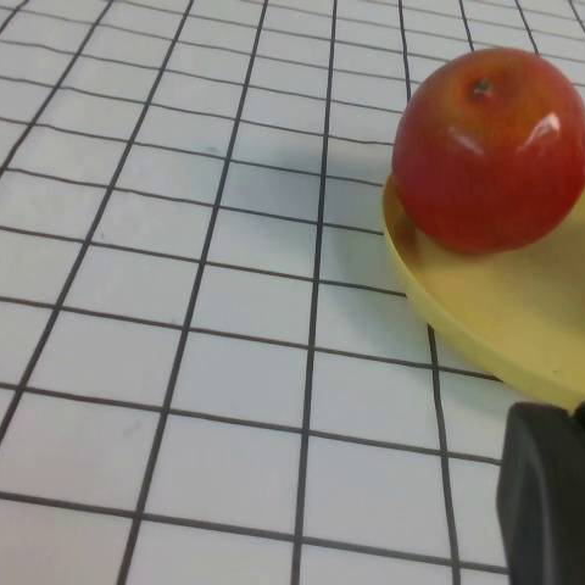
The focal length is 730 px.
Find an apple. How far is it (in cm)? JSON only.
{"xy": [492, 133], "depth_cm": 27.9}
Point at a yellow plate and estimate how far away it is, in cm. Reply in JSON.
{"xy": [533, 319], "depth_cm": 30.8}
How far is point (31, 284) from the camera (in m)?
0.286
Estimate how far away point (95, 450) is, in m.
0.236
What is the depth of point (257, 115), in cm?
40.3
